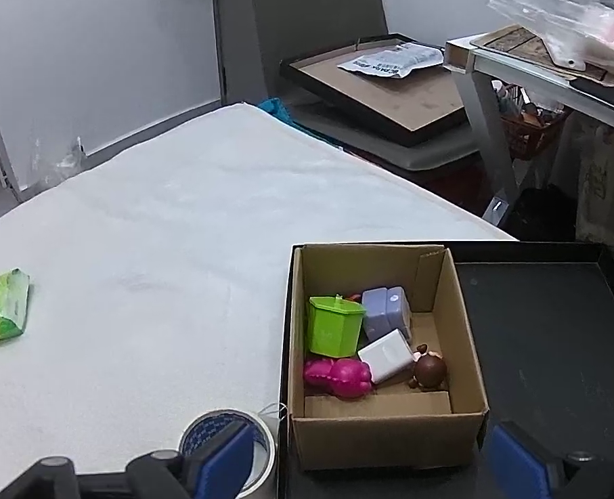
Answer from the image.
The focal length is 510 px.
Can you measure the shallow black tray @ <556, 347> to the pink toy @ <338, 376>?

0.240 metres

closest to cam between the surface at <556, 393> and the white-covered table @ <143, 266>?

the surface at <556, 393>

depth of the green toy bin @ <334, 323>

0.444 metres

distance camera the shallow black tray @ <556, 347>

0.476 metres

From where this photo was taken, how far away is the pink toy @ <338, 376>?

0.429 metres

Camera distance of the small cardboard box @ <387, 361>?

0.442 metres

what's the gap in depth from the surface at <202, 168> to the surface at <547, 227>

0.129 metres

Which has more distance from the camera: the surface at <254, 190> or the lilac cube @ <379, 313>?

the surface at <254, 190>

